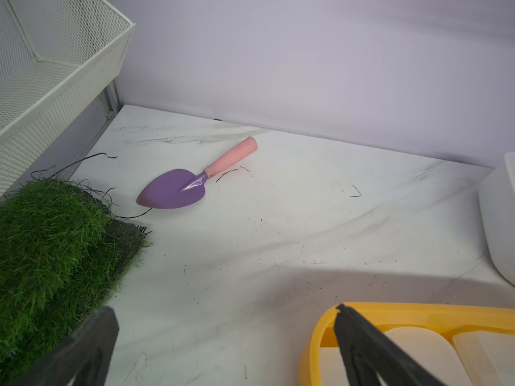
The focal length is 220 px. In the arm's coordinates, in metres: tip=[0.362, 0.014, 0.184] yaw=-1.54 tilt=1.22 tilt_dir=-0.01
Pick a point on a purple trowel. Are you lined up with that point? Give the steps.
Purple trowel: pixel (176, 189)
Where the gripper would land if it went straight down: (212, 371)
Gap right in the image ≈ -0.066 m
Gap up in the image ≈ 0.206 m
Image right, in the arm's axes = (cos(yaw), sin(yaw)) = (cos(-1.54), sin(-1.54)) = (0.031, -1.000)
Image up, in the arm's axes = (-sin(yaw), cos(yaw)) = (1.000, 0.031)
Move = gap right × image right + gap up × image up = -0.066 × (0.031, -1.000) + 0.206 × (1.000, 0.031) = (0.204, 0.072) m
New position = tip + move = (0.362, 0.014) + (0.204, 0.072) = (0.566, 0.086) m
Length of the move = √(0.204² + 0.072²) = 0.216 m
Lined up (within 0.02 m)? 0.216 ≥ 0.02, so no
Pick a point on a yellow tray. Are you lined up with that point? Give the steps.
Yellow tray: pixel (450, 321)
Where the gripper would land if it went straight down: (212, 371)
Gap right in the image ≈ 0.218 m
Gap up in the image ≈ 0.030 m
Image right, in the arm's axes = (cos(yaw), sin(yaw)) = (cos(-1.54), sin(-1.54)) = (0.031, -1.000)
Image up, in the arm's axes = (-sin(yaw), cos(yaw)) = (1.000, 0.031)
Move = gap right × image right + gap up × image up = 0.218 × (0.031, -1.000) + 0.030 × (1.000, 0.031) = (0.037, -0.217) m
New position = tip + move = (0.362, 0.014) + (0.037, -0.217) = (0.399, -0.203) m
Length of the move = √(0.037² + (-0.217)²) = 0.220 m
Lined up (within 0.02 m)? 0.220 ≥ 0.02, so no
